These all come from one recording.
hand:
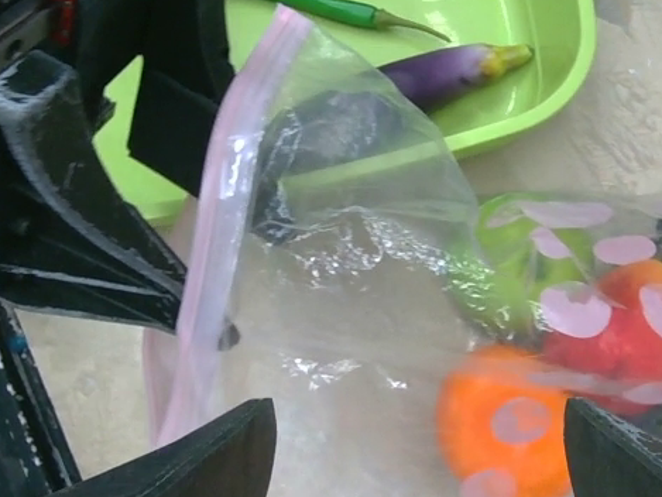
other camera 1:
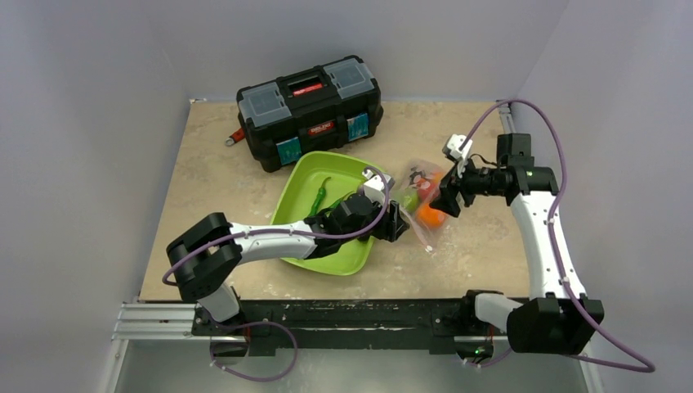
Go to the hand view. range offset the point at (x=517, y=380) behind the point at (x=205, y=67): 52 mm
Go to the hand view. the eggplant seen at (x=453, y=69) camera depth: 360 mm
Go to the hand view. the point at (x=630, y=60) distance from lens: 379 mm
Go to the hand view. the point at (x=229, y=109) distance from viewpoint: 209 mm
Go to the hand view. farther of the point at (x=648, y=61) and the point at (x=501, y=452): the point at (x=648, y=61)
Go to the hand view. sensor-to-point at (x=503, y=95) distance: 384 mm
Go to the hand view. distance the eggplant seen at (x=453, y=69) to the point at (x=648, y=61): 137 mm
